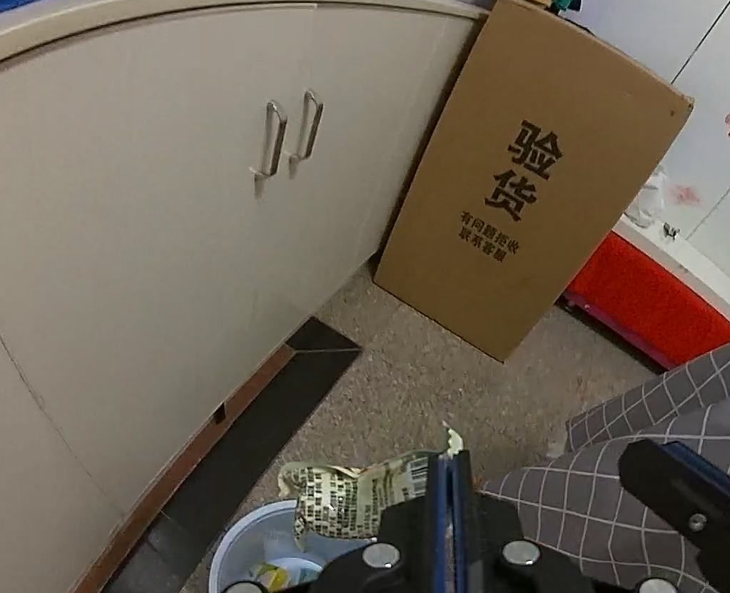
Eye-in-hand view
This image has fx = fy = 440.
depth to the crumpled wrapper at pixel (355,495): 14 cm.
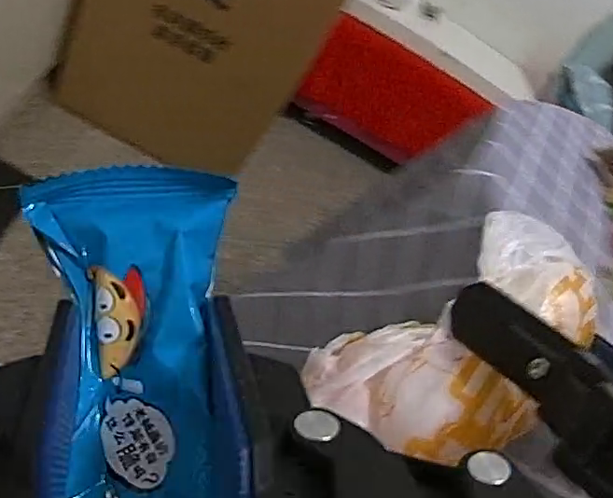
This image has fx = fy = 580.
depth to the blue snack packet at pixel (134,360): 11 cm.
